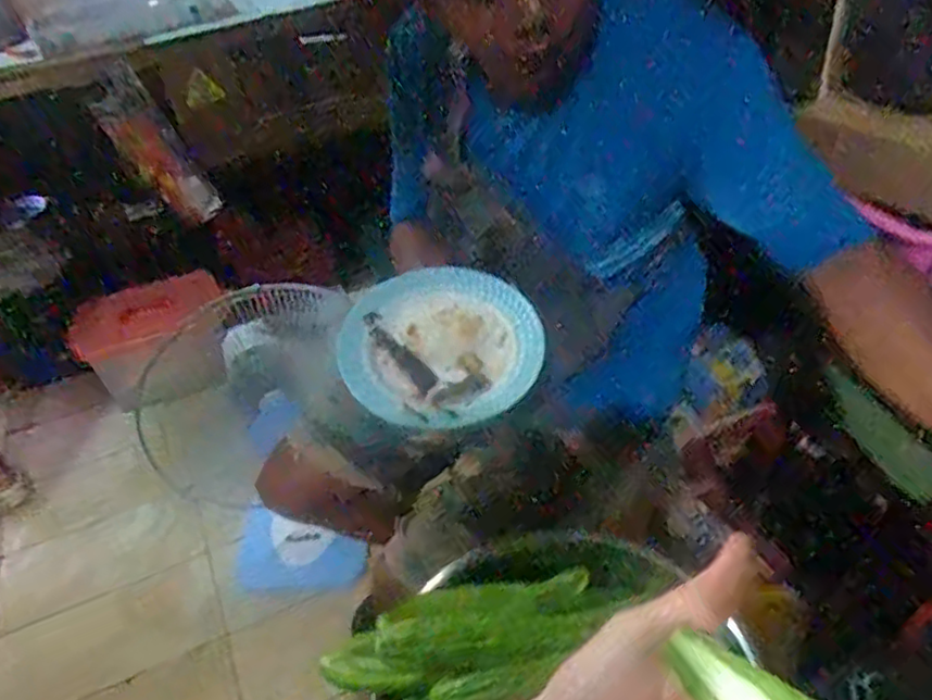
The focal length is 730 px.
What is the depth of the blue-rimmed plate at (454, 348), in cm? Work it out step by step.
Edge pixels: (335, 348), (546, 348)
True span: about 21.6 cm
Apparent span = 546 - 335 = 211 px
Distance from the camera = focal length * true span / apparent span = 730 * 21.6 / 211 = 74.7 cm
